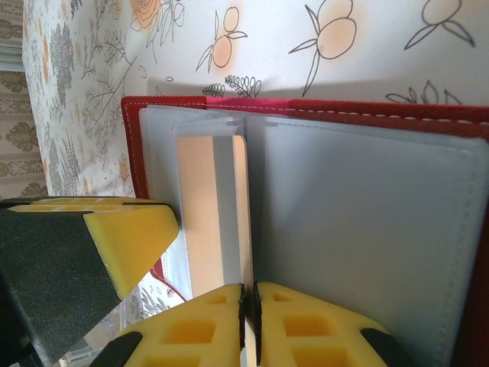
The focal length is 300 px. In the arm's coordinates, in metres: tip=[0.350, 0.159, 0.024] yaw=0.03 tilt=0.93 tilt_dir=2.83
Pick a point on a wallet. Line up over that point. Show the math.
Wallet: at (365, 194)
Going straight down, the gripper lands at: (279, 283)
Error right in the image ~ 0.034 m
Error up in the image ~ 0.037 m
Image right, in the arm's axes = (cos(yaw), sin(yaw)) = (cos(0.03), sin(0.03)) = (1.000, 0.030)
Image up, in the arm's axes = (-sin(yaw), cos(yaw)) = (-0.030, 1.000)
Move = error right * image right + error up * image up = 0.034 * (1.000, 0.030) + 0.037 * (-0.030, 1.000) = (0.033, 0.038) m
Goal = tip + move = (0.350, 0.159) + (0.033, 0.038) = (0.383, 0.197) m
Length of the move = sqrt(0.033**2 + 0.038**2) = 0.050 m
Lined up before the move (within 0.02 m)? 0.050 >= 0.02, so no
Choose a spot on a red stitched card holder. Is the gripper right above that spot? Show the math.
Red stitched card holder: at (464, 121)
Going straight down, the gripper lands at: (279, 283)
Error right in the image ~ 0.050 m
Error up in the image ~ 0.052 m
Image right, in the arm's axes = (cos(yaw), sin(yaw)) = (cos(0.03), sin(0.03)) = (1.000, 0.030)
Image up, in the arm's axes = (-sin(yaw), cos(yaw)) = (-0.030, 1.000)
Move = error right * image right + error up * image up = 0.050 * (1.000, 0.030) + 0.052 * (-0.030, 1.000) = (0.048, 0.053) m
Goal = tip + move = (0.350, 0.159) + (0.048, 0.053) = (0.398, 0.212) m
Length of the move = sqrt(0.048**2 + 0.053**2) = 0.072 m
Lined up (within 0.02 m)? 0.072 >= 0.02, so no
